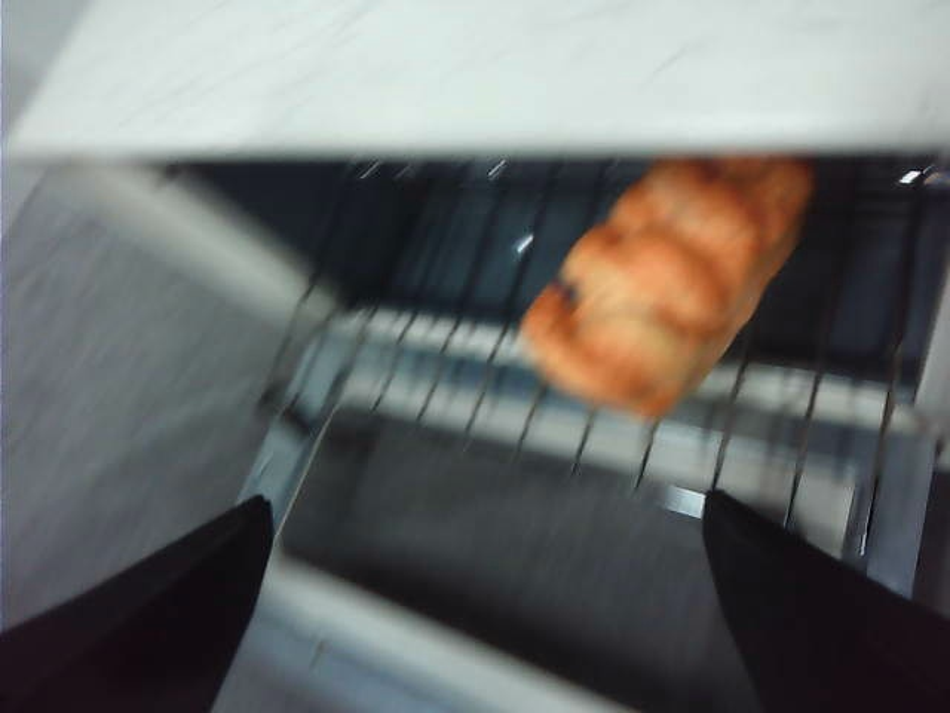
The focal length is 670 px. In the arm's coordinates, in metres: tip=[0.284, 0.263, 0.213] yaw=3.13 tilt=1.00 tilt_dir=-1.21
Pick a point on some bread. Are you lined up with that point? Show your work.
Bread: at (655, 293)
Where the gripper would land, going straight down: (714, 644)
Gap right in the picture: about 0.024 m (measured parallel to the ground, though from here the point appears left of the landing spot)
Gap up in the picture: about 0.078 m
Picture right, in the arm's axes = (cos(yaw), sin(yaw)) = (cos(3.13), sin(3.13)) = (-1.000, 0.012)
Picture up, in the arm's axes = (-sin(yaw), cos(yaw)) = (-0.012, -1.000)
Move = gap right * picture right + gap up * picture up = 0.024 * (-1.000, 0.012) + 0.078 * (-0.012, -1.000) = (-0.025, -0.078) m
New position = tip + move = (0.284, 0.263) + (-0.025, -0.078) = (0.259, 0.185) m
Distance to move = sqrt((-0.025)^2 + (-0.078)^2) = 0.082 m
Lined up (within 0.02 m)? 0.082 >= 0.02, so no
